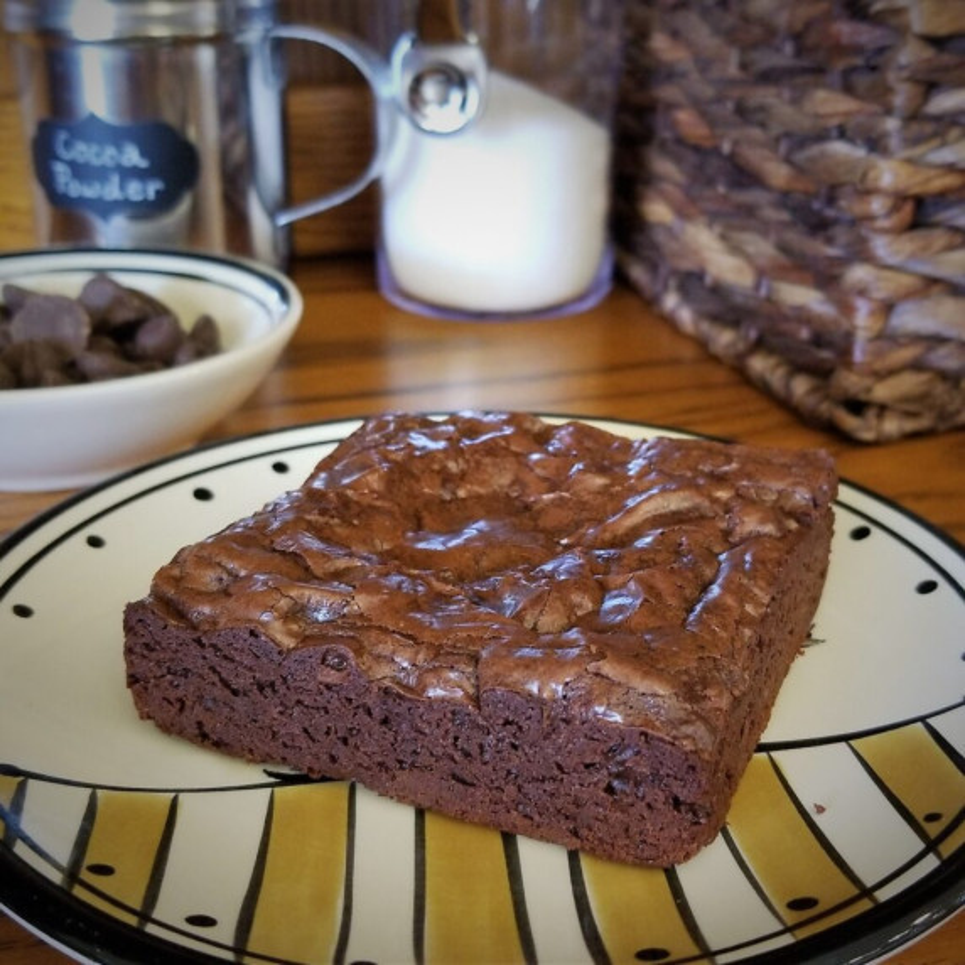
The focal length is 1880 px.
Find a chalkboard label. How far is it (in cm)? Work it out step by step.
Location: (113, 166)
Edge pixels: (34, 159), (196, 174)
Size in pixels = √((196 − 34)² + (174 − 159)²) = 163 px
Actual size ≈ 5.0 cm
Distance from the camera = focal length × actual size ÷ size in pixels = 1880 × 5.0 ÷ 163 = 57.7 cm
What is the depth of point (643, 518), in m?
0.426
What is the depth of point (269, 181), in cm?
61.5
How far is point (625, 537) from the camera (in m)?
0.422
